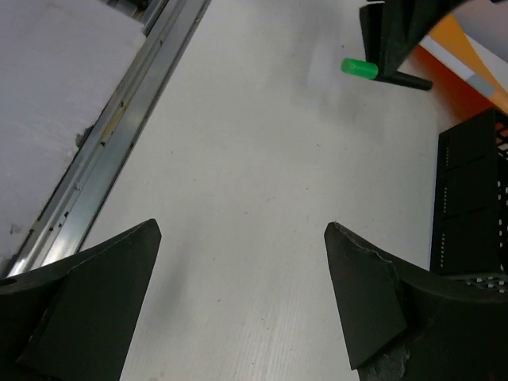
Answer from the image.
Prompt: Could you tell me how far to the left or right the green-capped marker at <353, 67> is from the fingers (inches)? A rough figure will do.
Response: Right 4 in

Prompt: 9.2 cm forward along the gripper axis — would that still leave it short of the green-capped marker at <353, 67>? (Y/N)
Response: Y

